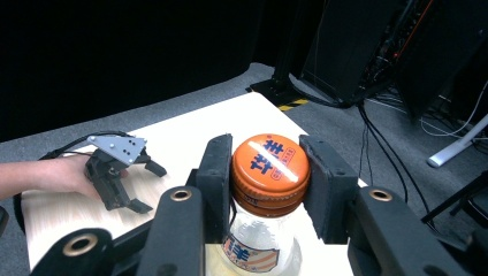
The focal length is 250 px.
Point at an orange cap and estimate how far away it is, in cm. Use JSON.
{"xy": [269, 160], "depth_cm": 8.7}
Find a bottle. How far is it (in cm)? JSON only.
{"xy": [258, 251], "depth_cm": 9.6}
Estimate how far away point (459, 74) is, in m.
1.768
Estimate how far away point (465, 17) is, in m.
1.344
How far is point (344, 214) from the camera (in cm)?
7.6
